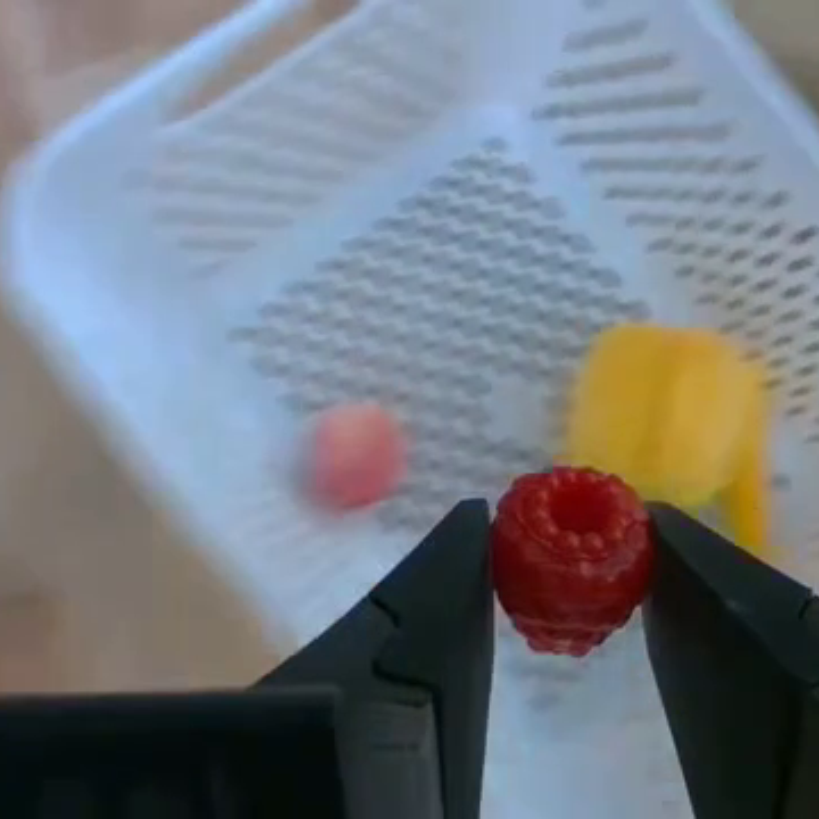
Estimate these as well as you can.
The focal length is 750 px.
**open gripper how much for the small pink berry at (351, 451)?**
2.9 cm

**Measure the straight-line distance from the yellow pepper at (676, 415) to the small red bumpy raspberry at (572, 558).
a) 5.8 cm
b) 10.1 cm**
b

